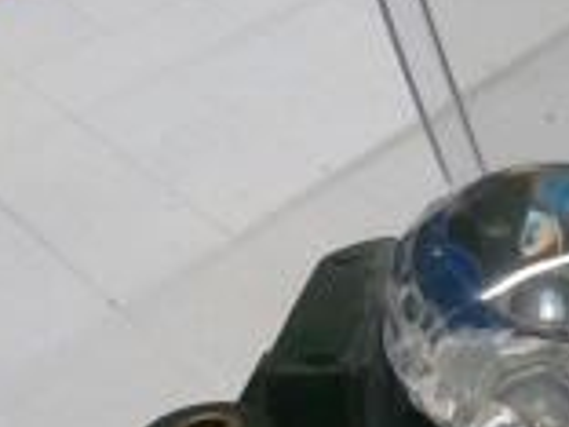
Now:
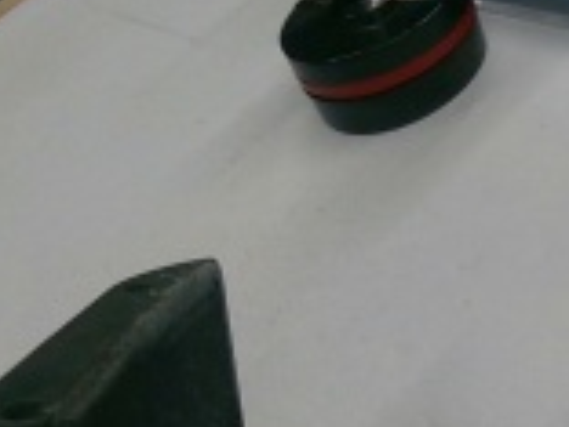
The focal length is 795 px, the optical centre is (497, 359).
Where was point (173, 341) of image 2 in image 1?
on the gripper
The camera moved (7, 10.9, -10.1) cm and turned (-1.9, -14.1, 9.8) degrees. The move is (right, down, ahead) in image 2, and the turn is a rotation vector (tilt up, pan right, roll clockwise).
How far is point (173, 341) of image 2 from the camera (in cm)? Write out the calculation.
Match in image 1: it moves with the camera, so can't triangulate
Depth by eye ≈ 8.7 cm
